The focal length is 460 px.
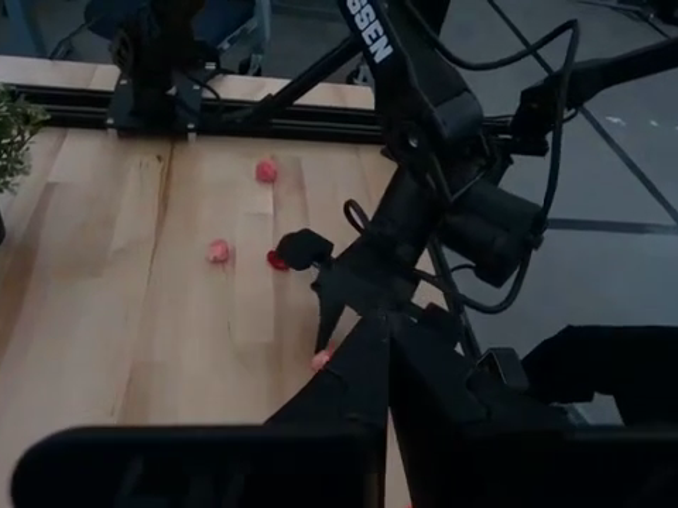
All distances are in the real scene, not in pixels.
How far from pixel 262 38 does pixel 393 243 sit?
2.009 m

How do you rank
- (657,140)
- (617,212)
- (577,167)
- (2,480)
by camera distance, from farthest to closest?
(657,140), (577,167), (617,212), (2,480)

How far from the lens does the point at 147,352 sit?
0.441 metres

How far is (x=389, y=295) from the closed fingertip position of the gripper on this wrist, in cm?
31.0

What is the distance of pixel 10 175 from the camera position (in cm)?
41.2

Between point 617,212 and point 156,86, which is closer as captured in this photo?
point 156,86

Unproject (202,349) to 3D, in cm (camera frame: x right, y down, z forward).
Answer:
(-13.5, 9.4, 45.2)

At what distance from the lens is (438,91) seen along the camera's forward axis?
363mm

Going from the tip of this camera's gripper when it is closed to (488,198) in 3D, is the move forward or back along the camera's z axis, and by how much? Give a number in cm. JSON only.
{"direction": "forward", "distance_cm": 27.7}

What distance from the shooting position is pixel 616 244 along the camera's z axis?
2164mm

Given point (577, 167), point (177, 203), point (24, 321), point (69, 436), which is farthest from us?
point (577, 167)

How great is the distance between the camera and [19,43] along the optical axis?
200.4cm

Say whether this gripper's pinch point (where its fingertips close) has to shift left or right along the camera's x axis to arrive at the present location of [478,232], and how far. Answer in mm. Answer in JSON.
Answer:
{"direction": "right", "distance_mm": 105}

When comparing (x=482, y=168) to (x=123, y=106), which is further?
(x=123, y=106)

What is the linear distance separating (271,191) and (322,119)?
0.192m

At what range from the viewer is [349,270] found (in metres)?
0.421

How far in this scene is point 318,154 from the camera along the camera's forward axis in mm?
712

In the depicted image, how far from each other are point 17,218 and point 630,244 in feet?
7.974

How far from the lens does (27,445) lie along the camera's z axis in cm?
36.9

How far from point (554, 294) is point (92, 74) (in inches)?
70.01

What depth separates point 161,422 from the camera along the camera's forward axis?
0.398 metres

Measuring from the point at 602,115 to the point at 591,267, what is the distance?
1.655 m

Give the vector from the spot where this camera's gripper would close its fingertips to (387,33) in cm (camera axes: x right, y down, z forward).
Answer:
(2.6, -19.0, 24.3)

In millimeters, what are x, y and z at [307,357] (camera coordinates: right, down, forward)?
(-32, 105, 464)

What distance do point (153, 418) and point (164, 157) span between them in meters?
0.384

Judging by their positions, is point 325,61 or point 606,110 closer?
point 325,61

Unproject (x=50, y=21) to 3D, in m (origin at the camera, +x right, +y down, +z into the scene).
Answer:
(-1.615, -1.298, 2.557)
